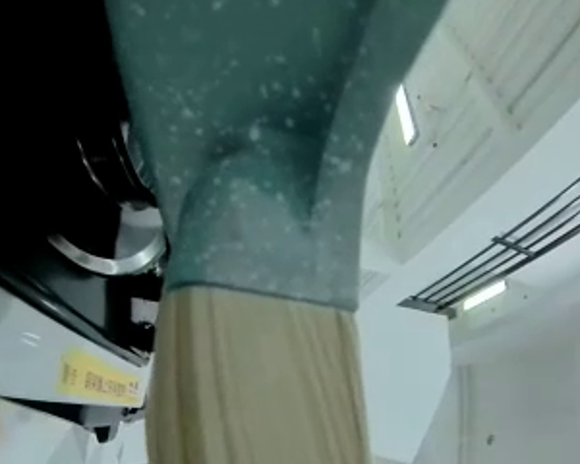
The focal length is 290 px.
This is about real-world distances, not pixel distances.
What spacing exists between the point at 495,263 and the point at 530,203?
1.17 meters

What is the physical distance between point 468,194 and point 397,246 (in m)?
1.09

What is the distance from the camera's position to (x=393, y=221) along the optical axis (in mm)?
3651

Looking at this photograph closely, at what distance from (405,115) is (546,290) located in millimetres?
3082

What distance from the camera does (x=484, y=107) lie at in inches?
83.95

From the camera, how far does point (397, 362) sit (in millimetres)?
3192

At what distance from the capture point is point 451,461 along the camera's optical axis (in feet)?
13.28

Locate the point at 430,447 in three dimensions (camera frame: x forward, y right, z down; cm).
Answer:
(426.1, 279.3, 395.4)

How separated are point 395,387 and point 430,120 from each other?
3145mm

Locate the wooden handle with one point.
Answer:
(267, 461)

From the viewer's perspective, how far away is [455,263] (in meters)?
2.63

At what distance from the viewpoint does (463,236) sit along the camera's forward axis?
232.1cm

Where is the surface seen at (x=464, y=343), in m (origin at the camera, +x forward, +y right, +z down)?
(4.576, 3.212, 1.854)

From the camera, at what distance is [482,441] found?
3751 millimetres

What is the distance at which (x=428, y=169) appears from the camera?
314.2cm
